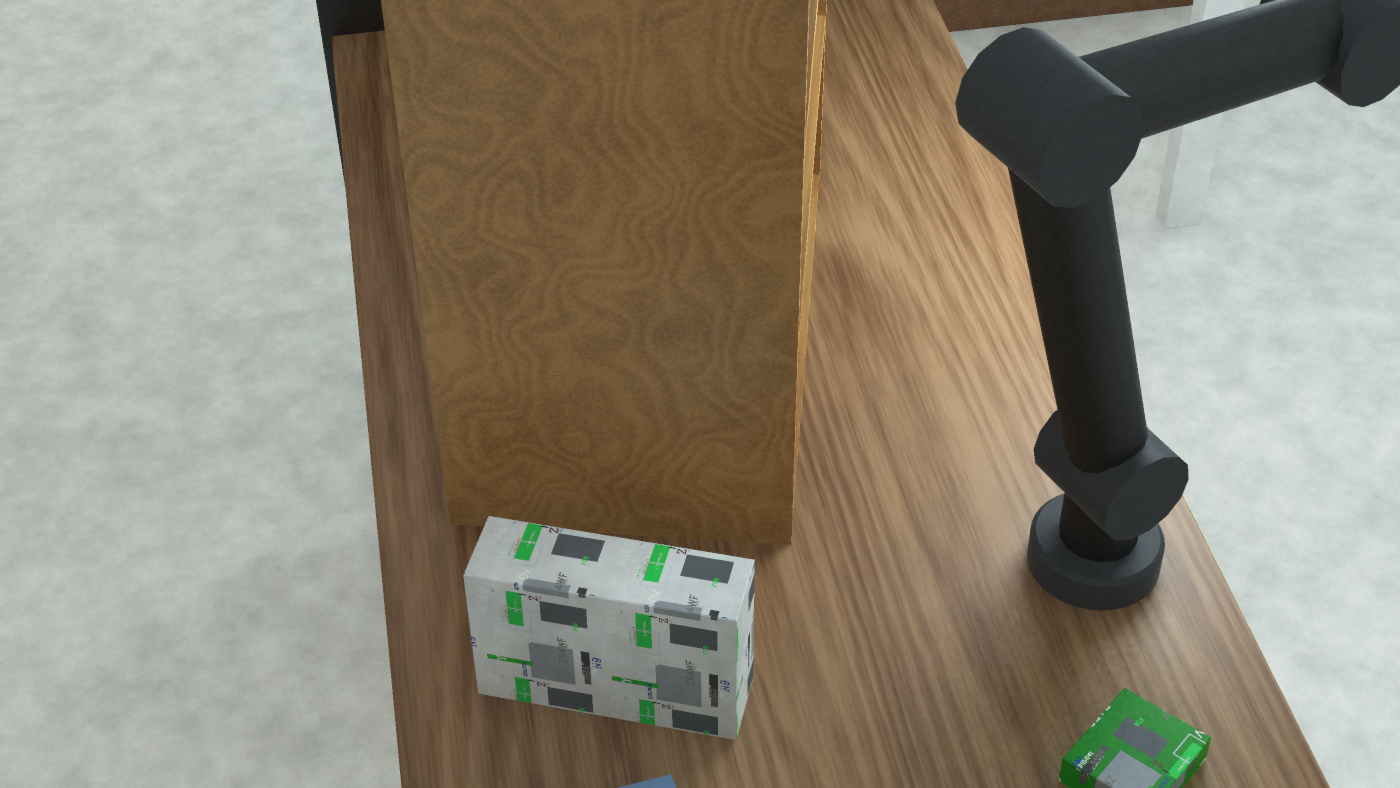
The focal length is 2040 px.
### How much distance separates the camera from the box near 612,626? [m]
approx. 1.42 m

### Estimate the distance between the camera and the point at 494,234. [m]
approx. 1.43 m

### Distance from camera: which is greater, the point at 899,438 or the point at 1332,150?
the point at 1332,150

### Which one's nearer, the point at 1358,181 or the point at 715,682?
the point at 715,682

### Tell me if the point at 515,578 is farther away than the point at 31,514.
nope

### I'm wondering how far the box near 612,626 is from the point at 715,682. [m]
approx. 0.08 m

